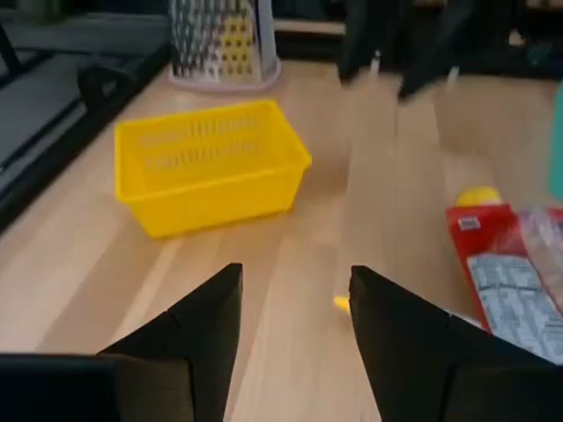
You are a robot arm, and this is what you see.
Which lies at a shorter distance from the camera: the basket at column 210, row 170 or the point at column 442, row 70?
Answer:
point at column 442, row 70
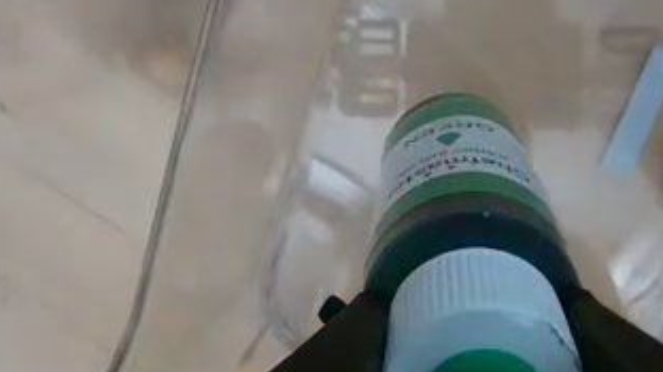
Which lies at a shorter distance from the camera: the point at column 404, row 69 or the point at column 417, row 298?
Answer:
point at column 417, row 298
